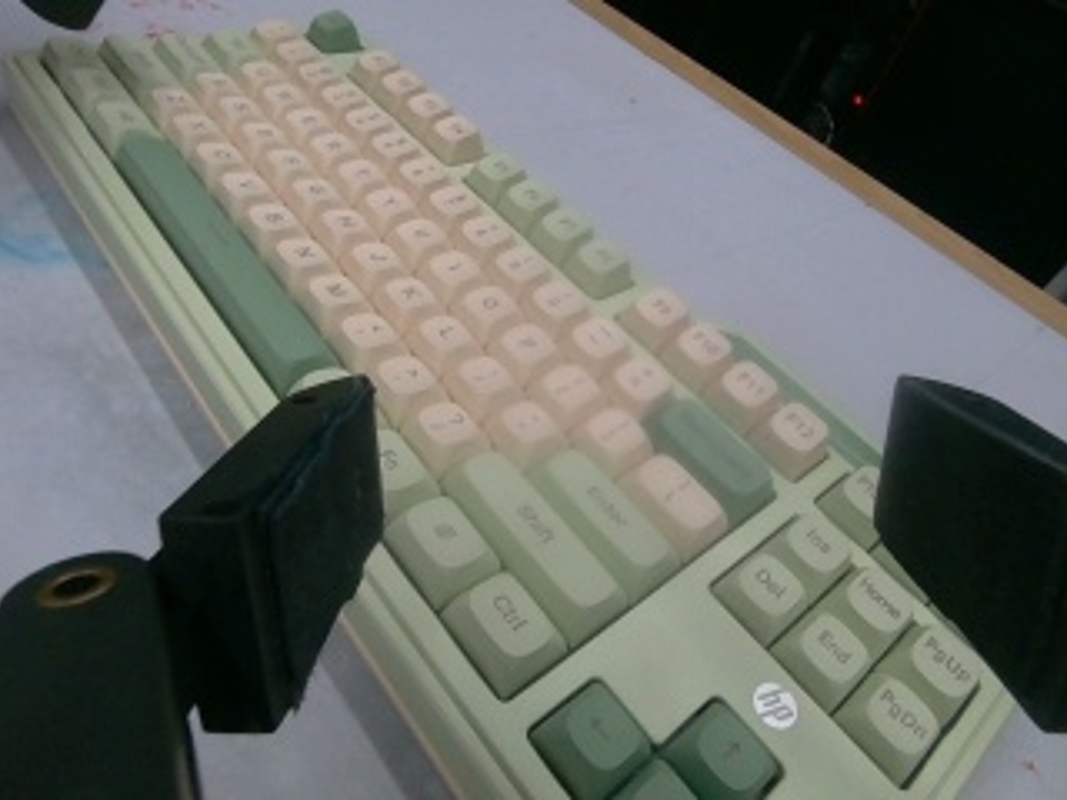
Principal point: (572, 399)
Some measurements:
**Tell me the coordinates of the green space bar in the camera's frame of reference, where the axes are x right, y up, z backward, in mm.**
(-79, 19, -191)

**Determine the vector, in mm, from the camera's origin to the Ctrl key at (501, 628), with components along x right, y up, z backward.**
(-14, -47, -149)

